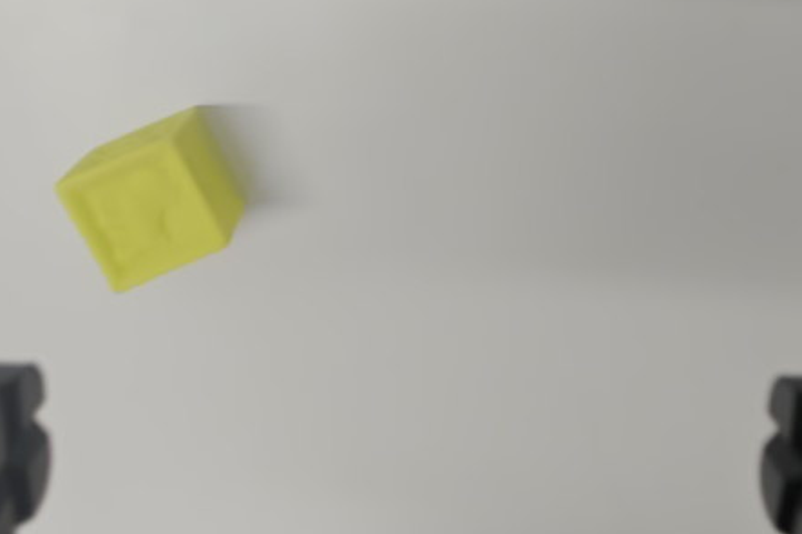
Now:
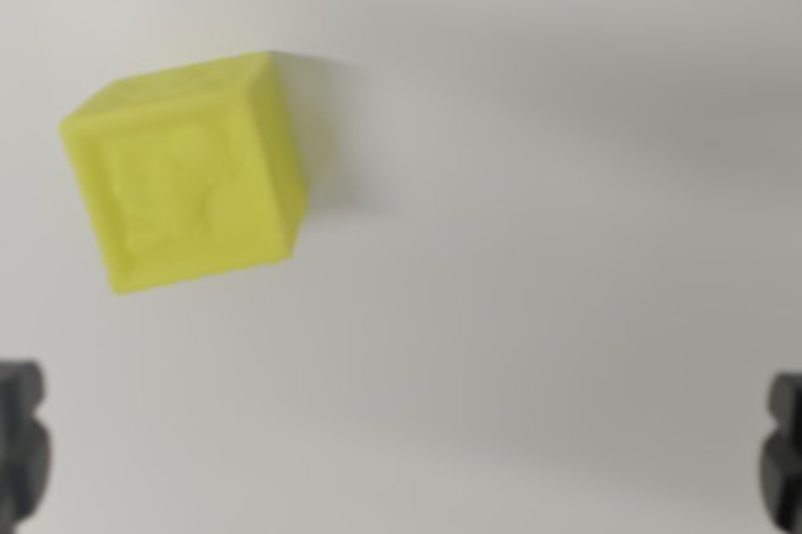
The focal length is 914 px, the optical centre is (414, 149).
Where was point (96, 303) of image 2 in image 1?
[114, 308]
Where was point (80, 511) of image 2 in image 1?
[134, 464]
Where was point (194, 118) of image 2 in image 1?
[142, 164]
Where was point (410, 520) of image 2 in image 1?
[376, 429]
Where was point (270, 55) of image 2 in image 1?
[197, 109]
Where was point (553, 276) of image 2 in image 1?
[437, 228]
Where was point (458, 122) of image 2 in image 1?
[342, 130]
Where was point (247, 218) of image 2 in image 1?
[192, 225]
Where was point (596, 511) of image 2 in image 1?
[512, 398]
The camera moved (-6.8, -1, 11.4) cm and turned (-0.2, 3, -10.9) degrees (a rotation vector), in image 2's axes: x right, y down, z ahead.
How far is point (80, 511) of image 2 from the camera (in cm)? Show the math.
In image 1: (134, 464)
Lens distortion: small
With the camera's turn undone = (134, 464) rotated by (0.2, -3, 10.9) degrees = (26, 402)
Parallax in y = 402 - 511 = -109 px
Pixels from centre = 402 - 149 = 253 px
Depth = (focal length × move down - pixels from centre × move ahead) / parallax = (914 × (-1) - 253 × 11.4) / (-109) = (-914 - 2884.2) / (-109) = -3798.2 / (-109) = 34.8 cm
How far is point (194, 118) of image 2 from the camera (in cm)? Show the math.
In image 1: (142, 164)
Lens distortion: small
With the camera's turn undone = (142, 164) rotated by (0.2, -3, 10.9) degrees = (92, 104)
Parallax in x = 92 - 194 = -102 px
Pixels from centre = 92 - 414 = -322 px
Depth = (focal length × move right - pixels from centre × move ahead) / parallax = (914 × (-6.8) - (-322) × 11.4) / (-102) = (-6215.2 - (-3670.8)) / (-102) = -2544.4 / (-102) = 24.9 cm
